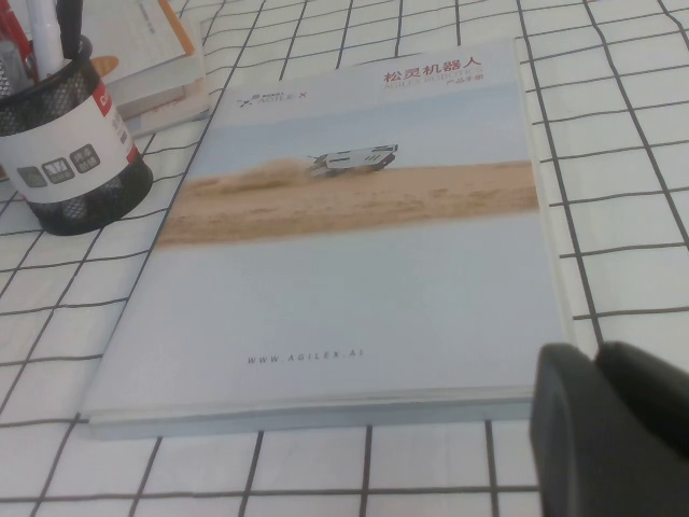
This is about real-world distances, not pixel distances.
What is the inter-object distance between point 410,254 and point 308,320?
0.195ft

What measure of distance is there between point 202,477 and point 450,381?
10.5 centimetres

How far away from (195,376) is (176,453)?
0.038 m

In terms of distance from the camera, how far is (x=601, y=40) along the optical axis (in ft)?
1.386

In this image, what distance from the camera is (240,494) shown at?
0.250 m

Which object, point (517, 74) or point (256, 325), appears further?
point (517, 74)

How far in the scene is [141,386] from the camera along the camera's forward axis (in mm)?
301

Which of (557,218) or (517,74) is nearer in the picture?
(557,218)

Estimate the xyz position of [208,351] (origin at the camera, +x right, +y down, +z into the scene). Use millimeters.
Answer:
(-60, 41, 307)

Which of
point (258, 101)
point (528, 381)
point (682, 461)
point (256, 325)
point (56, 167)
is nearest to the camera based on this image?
point (682, 461)

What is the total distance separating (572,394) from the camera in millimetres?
93

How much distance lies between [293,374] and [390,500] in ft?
0.237

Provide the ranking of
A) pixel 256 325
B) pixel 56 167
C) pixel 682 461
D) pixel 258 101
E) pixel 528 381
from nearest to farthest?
1. pixel 682 461
2. pixel 528 381
3. pixel 256 325
4. pixel 56 167
5. pixel 258 101

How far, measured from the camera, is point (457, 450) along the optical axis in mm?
241

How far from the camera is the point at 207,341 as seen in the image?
31.1cm

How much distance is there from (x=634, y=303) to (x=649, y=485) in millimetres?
221

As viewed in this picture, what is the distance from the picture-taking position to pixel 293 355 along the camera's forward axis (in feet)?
0.955

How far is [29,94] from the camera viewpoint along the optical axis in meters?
0.345

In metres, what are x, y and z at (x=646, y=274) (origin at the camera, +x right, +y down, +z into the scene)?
(0.132, 0.004, 0.278)

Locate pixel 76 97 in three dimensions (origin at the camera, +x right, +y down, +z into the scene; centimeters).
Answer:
(-14.4, -9.4, 36.4)

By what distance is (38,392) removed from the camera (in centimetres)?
32.0

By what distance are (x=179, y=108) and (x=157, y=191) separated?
0.086 m

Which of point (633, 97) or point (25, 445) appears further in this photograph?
point (633, 97)
